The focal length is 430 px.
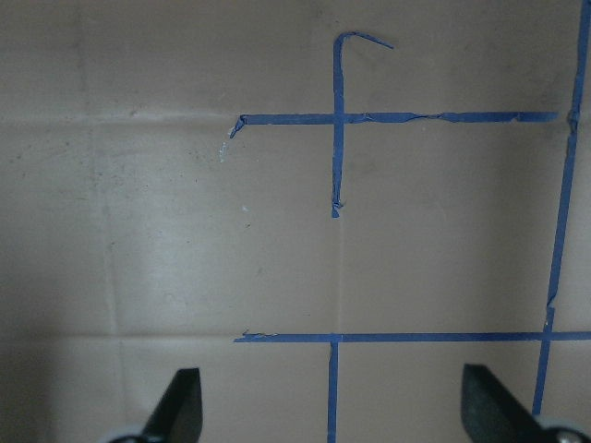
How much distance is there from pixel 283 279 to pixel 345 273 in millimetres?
69

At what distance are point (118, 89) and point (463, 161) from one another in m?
0.355

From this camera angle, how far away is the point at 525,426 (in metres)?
0.110

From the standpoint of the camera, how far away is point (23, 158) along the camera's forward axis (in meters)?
0.441

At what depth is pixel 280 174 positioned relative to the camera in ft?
1.460

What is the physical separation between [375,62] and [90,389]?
0.482 metres

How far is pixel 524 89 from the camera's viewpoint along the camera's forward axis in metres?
0.425

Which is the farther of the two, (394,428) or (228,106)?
(394,428)

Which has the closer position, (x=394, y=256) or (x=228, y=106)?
(x=228, y=106)

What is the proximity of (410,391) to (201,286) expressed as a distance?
27.0cm

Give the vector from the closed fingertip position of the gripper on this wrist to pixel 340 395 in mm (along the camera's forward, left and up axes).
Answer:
(341, -38, -146)

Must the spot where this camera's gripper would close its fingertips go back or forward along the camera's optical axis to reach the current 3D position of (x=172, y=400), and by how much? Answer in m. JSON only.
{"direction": "back", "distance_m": 0.037}

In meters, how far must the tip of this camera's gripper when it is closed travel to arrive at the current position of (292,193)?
0.302

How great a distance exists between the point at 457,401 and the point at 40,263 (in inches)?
19.57

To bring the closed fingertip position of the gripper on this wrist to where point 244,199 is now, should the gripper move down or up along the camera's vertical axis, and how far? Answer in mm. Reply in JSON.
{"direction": "up", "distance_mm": 80}

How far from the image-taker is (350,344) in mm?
487

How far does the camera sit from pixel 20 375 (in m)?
0.497

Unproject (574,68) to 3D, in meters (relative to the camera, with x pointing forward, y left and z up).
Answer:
(0.420, -0.273, 0.151)

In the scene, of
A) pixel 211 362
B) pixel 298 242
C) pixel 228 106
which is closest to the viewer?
pixel 228 106

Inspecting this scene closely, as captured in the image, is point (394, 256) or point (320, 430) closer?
point (394, 256)

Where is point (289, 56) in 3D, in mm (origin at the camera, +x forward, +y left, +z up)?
(419, 8, 161)

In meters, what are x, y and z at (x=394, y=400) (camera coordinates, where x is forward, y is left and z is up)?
(0.502, -0.114, -0.209)

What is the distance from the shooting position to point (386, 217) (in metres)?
0.454

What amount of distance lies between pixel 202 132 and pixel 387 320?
285mm

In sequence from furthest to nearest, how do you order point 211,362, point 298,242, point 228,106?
point 211,362 → point 298,242 → point 228,106

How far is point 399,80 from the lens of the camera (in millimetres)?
424

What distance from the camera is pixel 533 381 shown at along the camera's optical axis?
498mm
